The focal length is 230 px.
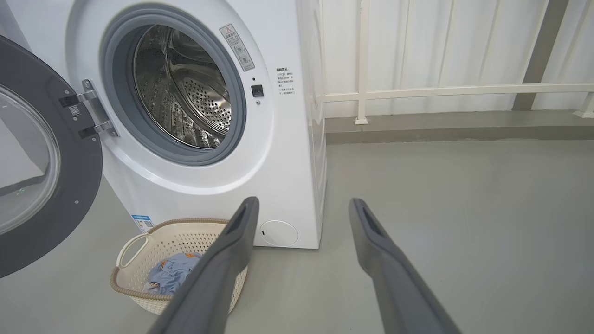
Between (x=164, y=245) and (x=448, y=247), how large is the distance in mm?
779

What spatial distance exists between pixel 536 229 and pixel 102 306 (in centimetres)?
120.1

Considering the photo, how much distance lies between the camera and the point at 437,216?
2.369ft

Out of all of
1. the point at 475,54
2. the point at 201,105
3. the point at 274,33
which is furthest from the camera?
the point at 475,54

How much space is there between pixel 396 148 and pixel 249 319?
3.169ft

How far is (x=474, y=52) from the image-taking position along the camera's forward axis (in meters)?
1.073

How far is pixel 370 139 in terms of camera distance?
4.023ft

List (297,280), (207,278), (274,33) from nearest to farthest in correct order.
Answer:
(207,278)
(274,33)
(297,280)

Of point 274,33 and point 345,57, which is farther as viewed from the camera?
point 345,57

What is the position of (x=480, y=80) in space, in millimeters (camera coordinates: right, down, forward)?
(892, -399, 1102)

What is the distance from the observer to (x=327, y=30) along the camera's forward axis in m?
1.135

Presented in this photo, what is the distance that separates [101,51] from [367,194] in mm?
841

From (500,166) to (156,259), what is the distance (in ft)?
4.126

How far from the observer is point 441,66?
1132 mm

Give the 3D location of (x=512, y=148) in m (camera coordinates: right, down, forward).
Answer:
(0.968, -0.064, 1.010)

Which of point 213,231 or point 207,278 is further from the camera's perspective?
point 213,231

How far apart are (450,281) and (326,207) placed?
0.405 metres

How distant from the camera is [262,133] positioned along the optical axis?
1.628ft

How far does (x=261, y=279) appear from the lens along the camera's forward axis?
1.984 ft

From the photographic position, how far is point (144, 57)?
557 mm

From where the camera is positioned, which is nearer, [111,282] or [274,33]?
[274,33]

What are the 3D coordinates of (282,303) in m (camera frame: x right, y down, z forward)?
(-0.031, 0.331, 0.543)

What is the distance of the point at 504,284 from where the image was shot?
510 mm
